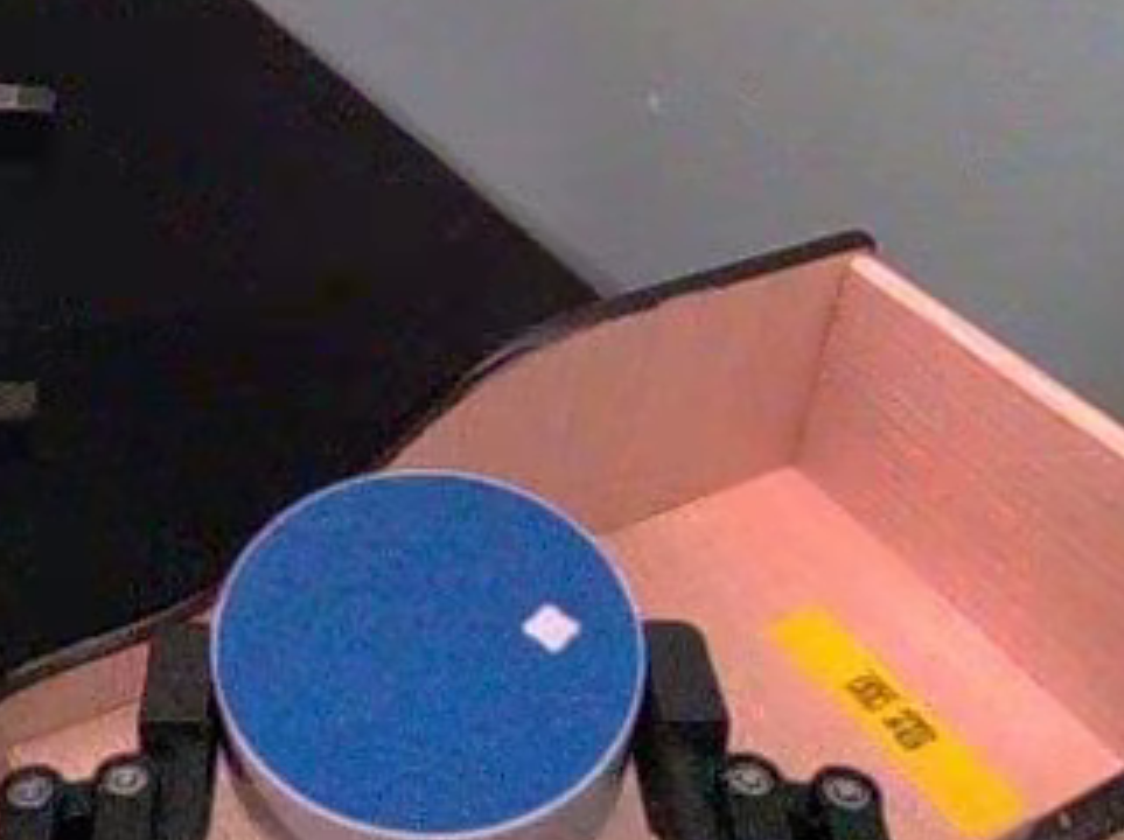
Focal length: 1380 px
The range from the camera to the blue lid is 15 cm.
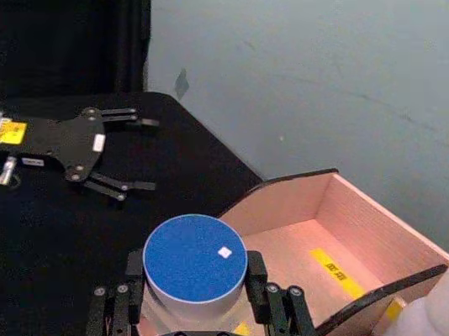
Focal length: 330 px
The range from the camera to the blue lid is 15 cm.
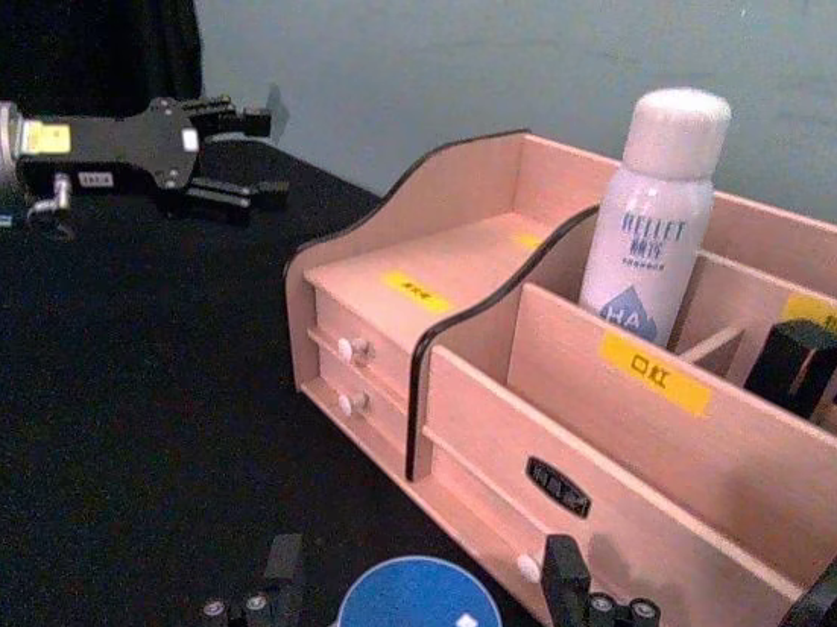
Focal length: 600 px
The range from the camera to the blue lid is 20 cm.
